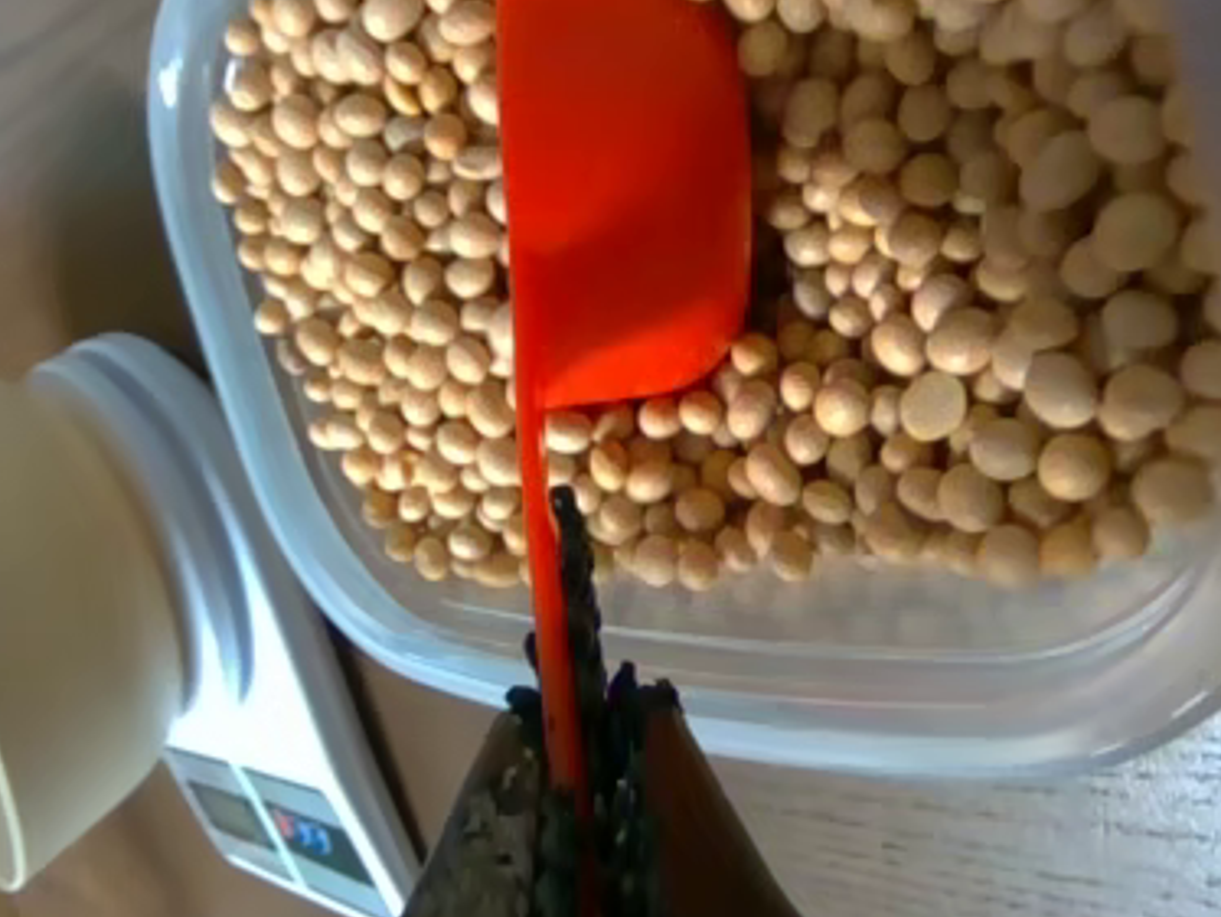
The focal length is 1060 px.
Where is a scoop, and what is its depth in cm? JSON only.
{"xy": [615, 53], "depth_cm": 11.2}
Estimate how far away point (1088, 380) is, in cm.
9.7
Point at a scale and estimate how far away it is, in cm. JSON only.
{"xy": [266, 755], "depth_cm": 36.2}
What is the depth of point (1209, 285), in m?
0.09
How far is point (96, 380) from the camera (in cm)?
33.7
